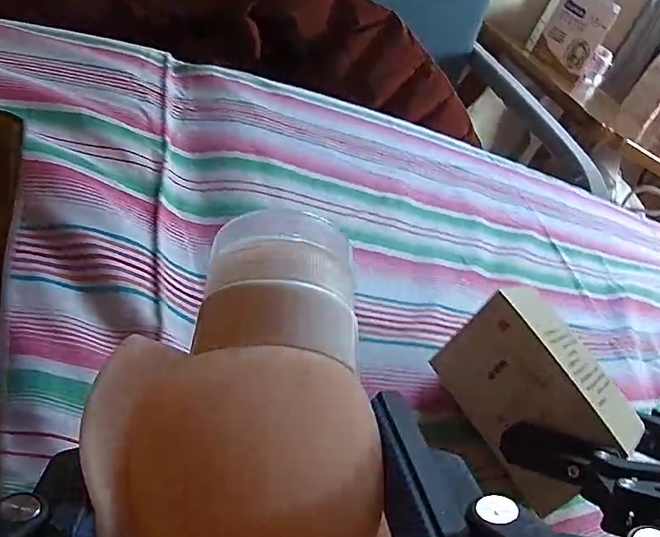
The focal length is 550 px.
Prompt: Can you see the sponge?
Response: no

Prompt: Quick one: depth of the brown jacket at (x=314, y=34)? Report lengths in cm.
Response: approx. 59.4 centimetres

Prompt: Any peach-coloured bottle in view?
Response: yes

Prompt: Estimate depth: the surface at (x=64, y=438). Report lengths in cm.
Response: approx. 16.0 centimetres

